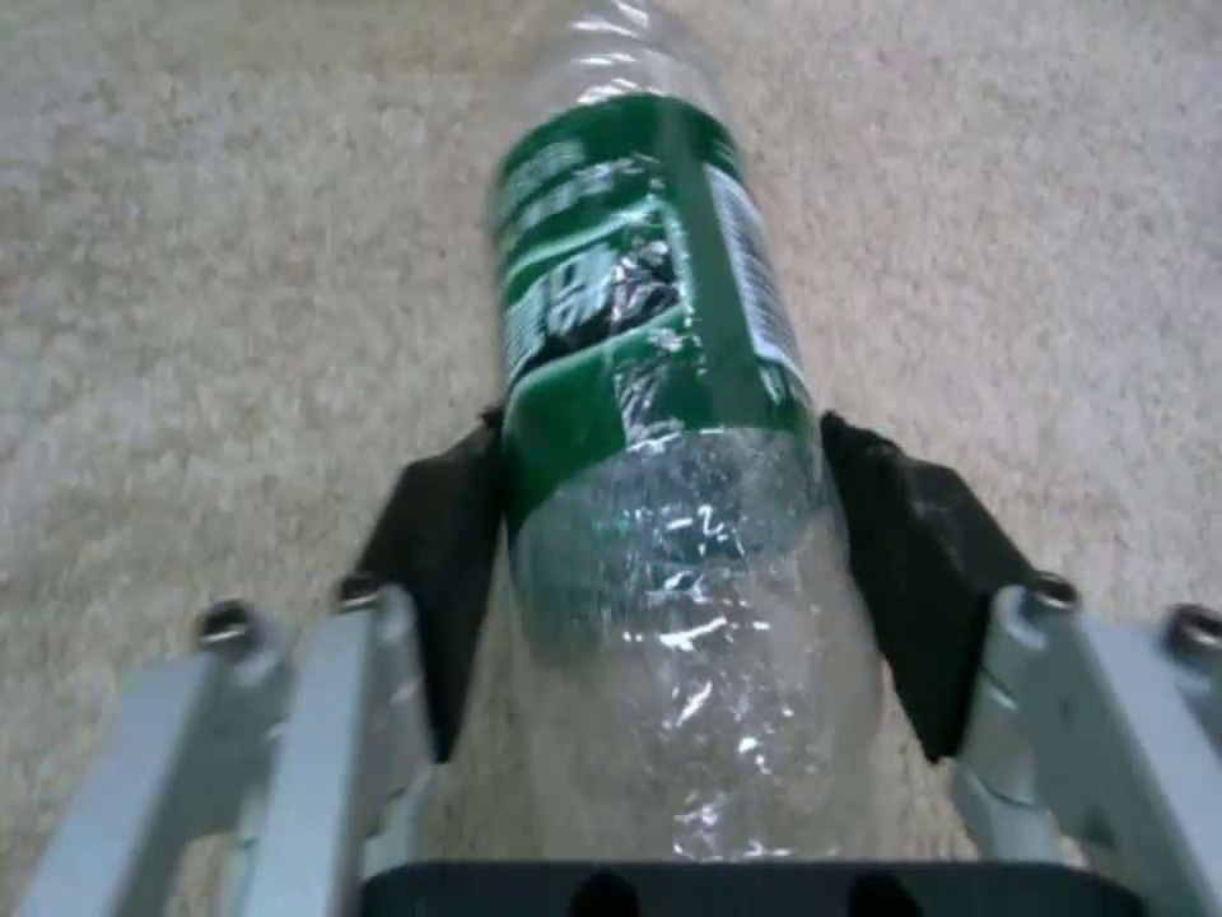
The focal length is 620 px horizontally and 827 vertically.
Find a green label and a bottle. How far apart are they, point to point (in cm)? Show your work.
Green label: pixel (647, 326), depth ≈ 10.5 cm
Bottle: pixel (600, 231), depth ≈ 11.2 cm
Offset in the image plane ≈ 1.6 cm
Depth offset = 11.2 - 10.5 = 0.7 cm
Straight-line distance = √(offset in the image plane² + depth offset²) = √(1.6² + 0.7²) = 1.7 cm
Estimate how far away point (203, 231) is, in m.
0.162
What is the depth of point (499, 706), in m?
0.125
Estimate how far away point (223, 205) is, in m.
0.167
